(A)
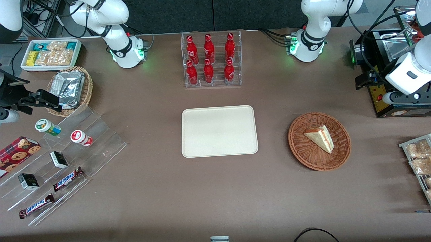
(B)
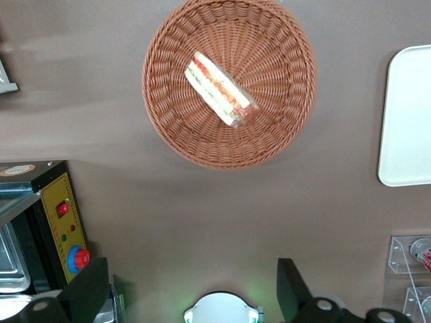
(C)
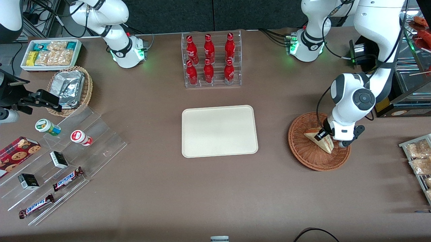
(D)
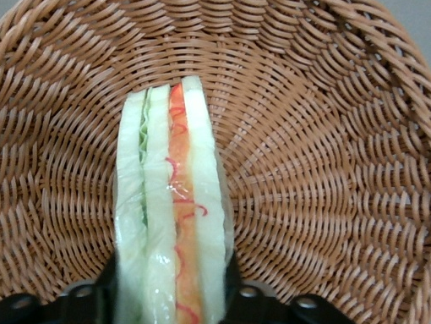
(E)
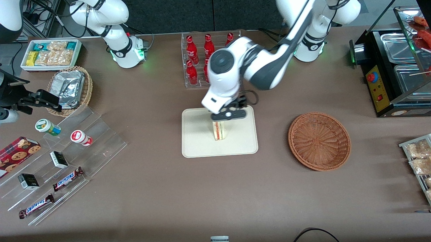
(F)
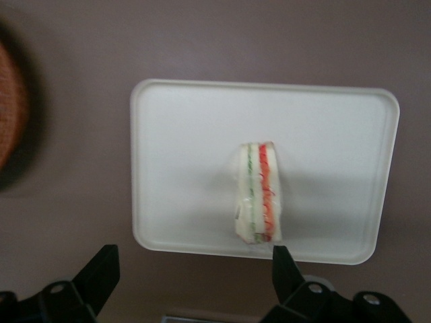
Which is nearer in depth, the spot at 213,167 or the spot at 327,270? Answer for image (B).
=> spot at 213,167
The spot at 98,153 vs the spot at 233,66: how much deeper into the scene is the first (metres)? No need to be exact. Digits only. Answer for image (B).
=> 0.08
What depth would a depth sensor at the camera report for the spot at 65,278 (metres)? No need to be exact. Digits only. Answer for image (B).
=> 0.57
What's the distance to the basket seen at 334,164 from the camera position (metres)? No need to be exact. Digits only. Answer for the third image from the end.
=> 0.22
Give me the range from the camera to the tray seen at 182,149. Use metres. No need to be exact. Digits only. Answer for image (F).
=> 0.39
